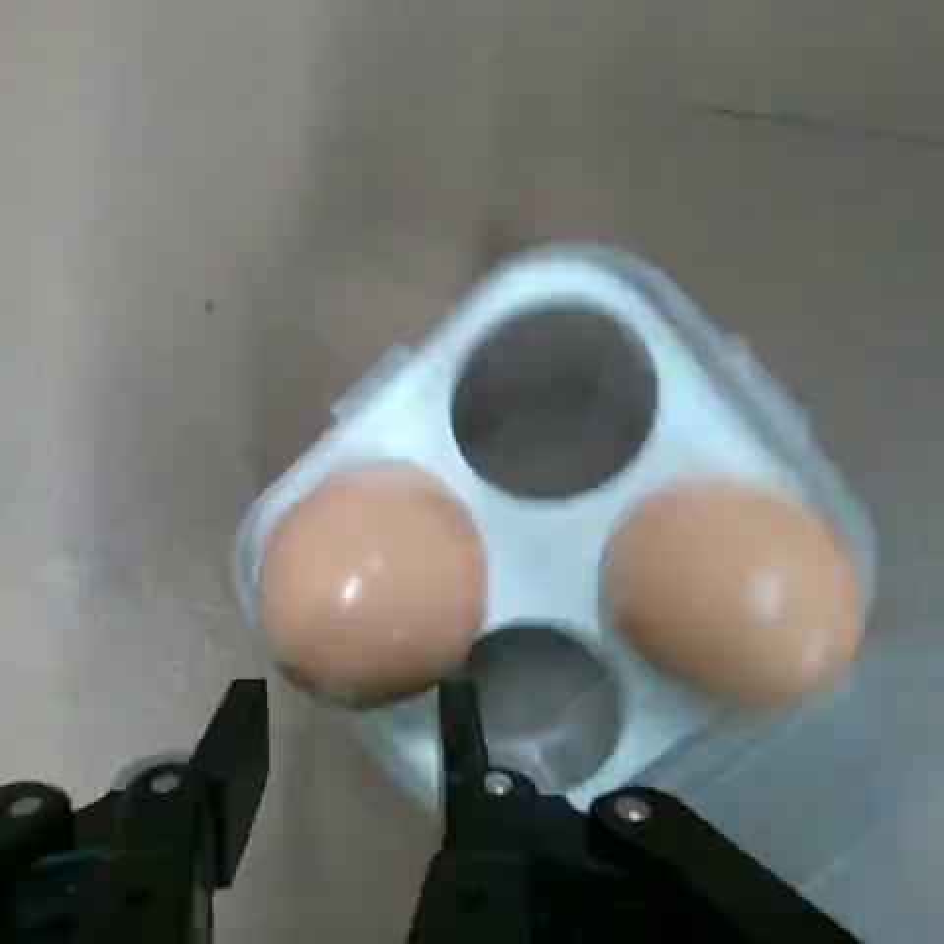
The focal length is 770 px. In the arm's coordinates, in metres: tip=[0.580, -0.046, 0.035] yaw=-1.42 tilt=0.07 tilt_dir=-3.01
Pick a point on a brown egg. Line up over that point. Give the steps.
Brown egg: pixel (732, 589)
Going straight down, the gripper lands at: (366, 653)
Error right in the picture ≈ 0.065 m
Error up in the picture ≈ 0.039 m
Picture right, in the arm's axes = (cos(yaw), sin(yaw)) = (cos(-1.42), sin(-1.42)) = (0.150, -0.989)
Picture up, in the arm's axes = (-sin(yaw), cos(yaw)) = (0.989, 0.150)
Move = error right * picture right + error up * picture up = 0.065 * (0.150, -0.989) + 0.039 * (0.989, 0.150) = (0.048, -0.058) m
Target = tip + move = (0.580, -0.046) + (0.048, -0.058) = (0.628, -0.104) m
Distance to move = sqrt(0.048^2 + (-0.058)^2) = 0.075 m
Lined up to begin with (within 0.02 m)? 0.075 >= 0.02, so no
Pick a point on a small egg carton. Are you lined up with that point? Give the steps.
Small egg carton: pixel (575, 392)
Going straight down, the gripper lands at: (366, 653)
Error right in the picture ≈ 0.050 m
Error up in the picture ≈ 0.066 m
Picture right, in the arm's axes = (cos(yaw), sin(yaw)) = (cos(-1.42), sin(-1.42)) = (0.150, -0.989)
Picture up, in the arm's axes = (-sin(yaw), cos(yaw)) = (0.989, 0.150)
Move = error right * picture right + error up * picture up = 0.050 * (0.150, -0.989) + 0.066 * (0.989, 0.150) = (0.073, -0.040) m
Target = tip + move = (0.580, -0.046) + (0.073, -0.040) = (0.653, -0.086) m
Distance to move = sqrt(0.073^2 + (-0.040)^2) = 0.083 m
Lined up (within 0.02 m)? 0.083 >= 0.02, so no
